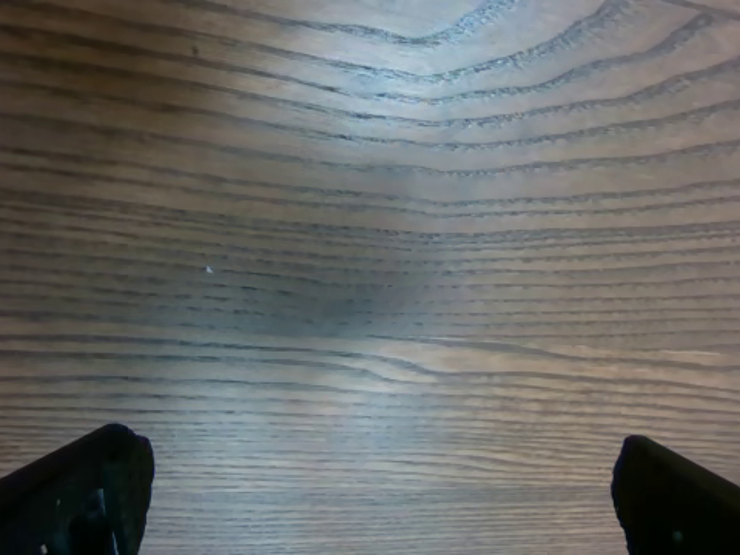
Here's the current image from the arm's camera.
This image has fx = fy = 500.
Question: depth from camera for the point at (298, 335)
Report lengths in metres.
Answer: about 0.172 m

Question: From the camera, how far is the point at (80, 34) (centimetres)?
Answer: about 12.8 cm

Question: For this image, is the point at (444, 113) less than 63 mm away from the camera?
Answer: no

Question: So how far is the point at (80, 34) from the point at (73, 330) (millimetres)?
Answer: about 87 mm

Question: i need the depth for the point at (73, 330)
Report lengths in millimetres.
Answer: about 158 mm

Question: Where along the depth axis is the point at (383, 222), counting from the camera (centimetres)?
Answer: about 16.1 cm

